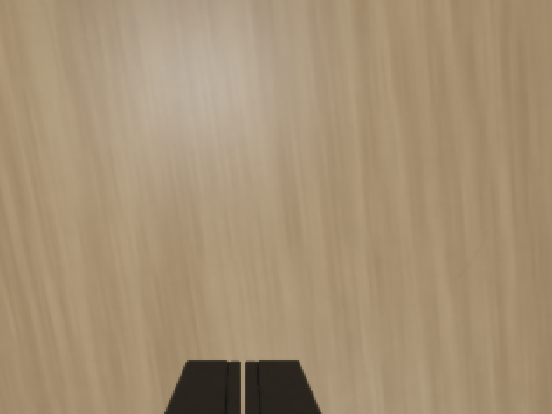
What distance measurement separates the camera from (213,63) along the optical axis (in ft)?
0.55

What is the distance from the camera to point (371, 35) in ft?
0.55

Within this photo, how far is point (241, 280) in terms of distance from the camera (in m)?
0.18

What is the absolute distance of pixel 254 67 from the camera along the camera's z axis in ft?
0.55

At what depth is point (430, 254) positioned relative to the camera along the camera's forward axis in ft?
0.60

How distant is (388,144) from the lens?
0.17 meters

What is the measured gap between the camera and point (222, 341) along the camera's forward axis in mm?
189

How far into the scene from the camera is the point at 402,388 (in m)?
0.19

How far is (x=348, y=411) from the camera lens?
196mm
